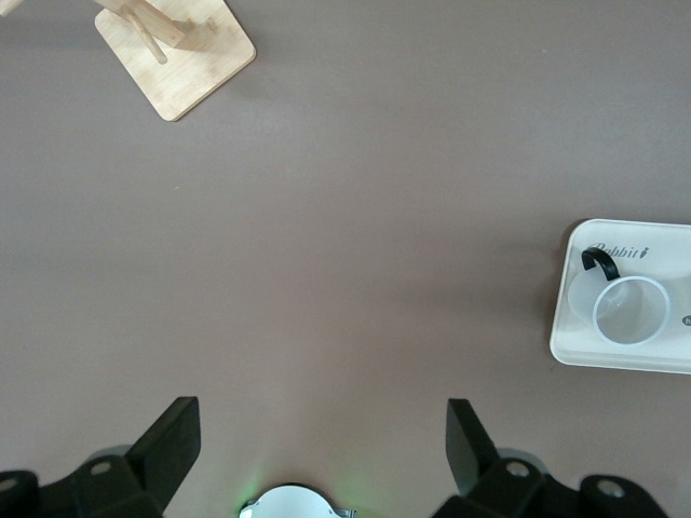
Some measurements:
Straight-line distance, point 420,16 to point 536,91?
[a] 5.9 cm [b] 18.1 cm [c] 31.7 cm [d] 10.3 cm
b

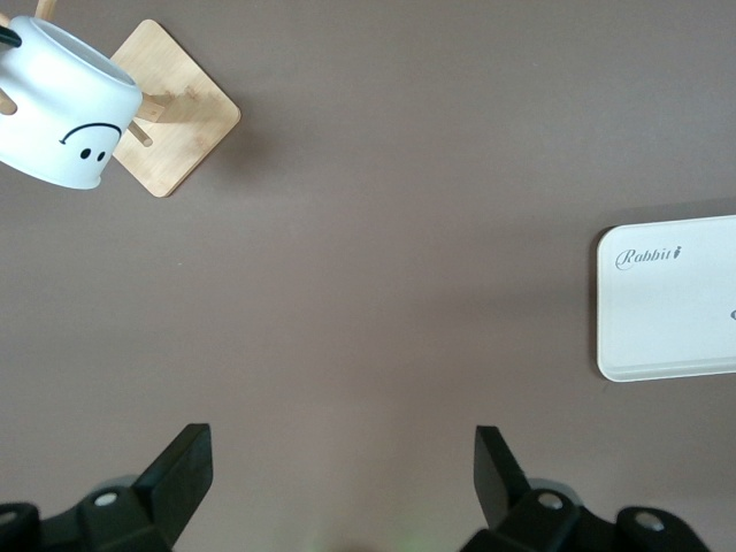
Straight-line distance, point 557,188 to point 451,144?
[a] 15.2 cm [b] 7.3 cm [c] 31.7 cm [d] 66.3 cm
a

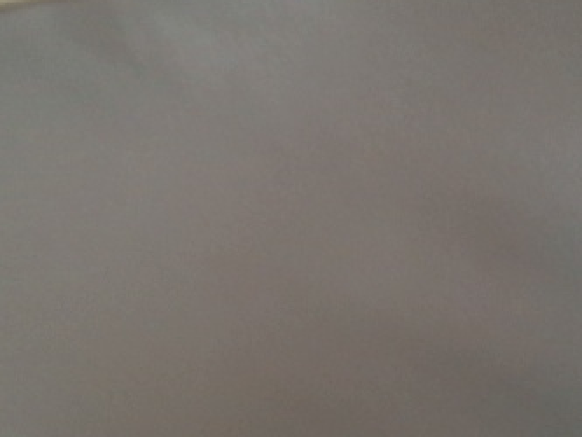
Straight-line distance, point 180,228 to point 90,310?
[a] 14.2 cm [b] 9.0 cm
b

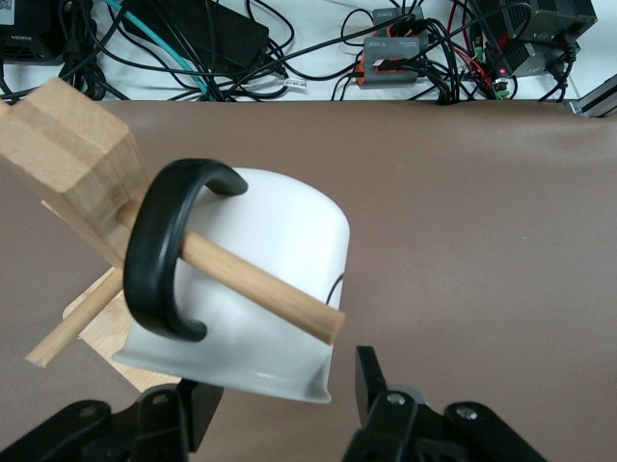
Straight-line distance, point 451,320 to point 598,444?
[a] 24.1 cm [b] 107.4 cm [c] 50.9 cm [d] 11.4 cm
a

